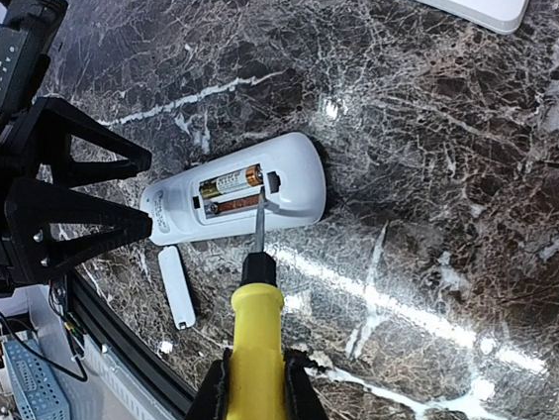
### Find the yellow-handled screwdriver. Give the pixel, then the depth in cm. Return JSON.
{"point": [255, 331], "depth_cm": 10}

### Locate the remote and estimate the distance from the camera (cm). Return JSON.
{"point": [295, 177], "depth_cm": 16}

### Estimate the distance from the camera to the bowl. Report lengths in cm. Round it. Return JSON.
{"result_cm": null}

